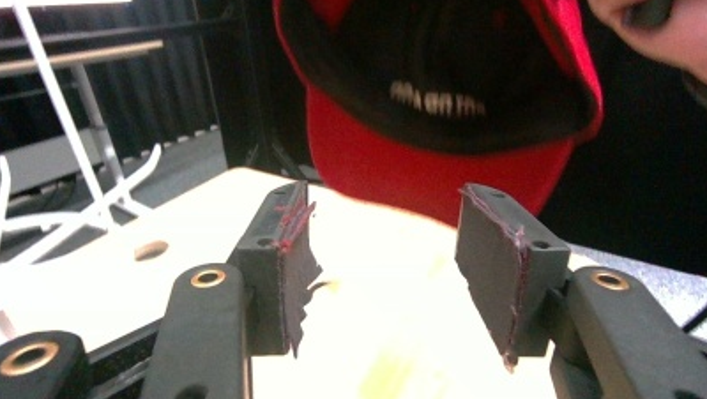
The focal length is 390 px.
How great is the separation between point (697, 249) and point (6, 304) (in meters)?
1.522

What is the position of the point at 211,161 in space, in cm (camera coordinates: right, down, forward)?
(-84.6, -22.5, 227.1)

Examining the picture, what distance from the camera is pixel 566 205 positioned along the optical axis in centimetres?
118.0

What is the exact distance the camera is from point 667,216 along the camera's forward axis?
3.539 ft

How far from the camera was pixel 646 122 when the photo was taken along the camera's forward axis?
98.5cm

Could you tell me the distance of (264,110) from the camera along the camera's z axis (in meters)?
1.567

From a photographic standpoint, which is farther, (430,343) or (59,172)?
(59,172)

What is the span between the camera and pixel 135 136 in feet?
7.336

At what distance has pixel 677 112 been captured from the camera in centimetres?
94.4

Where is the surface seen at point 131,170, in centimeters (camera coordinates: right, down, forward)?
(-125.7, -16.5, 215.3)

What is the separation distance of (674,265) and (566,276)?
141.6 cm

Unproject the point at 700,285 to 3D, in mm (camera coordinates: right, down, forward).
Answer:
(1025, 253, 1133)

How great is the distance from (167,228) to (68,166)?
4.596 feet

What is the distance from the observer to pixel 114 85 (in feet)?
6.763

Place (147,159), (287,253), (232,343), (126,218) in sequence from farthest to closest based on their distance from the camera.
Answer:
(147,159) → (126,218) → (287,253) → (232,343)

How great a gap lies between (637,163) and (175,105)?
2.364 metres

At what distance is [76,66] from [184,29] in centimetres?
54.6

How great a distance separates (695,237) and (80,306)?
1427 mm

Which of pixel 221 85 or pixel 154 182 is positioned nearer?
pixel 221 85

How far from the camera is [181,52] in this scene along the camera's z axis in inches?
91.38

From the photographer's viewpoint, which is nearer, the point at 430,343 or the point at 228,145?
the point at 430,343

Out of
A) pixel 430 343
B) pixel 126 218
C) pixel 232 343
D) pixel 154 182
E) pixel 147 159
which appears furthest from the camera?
pixel 147 159

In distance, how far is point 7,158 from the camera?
1.395 metres
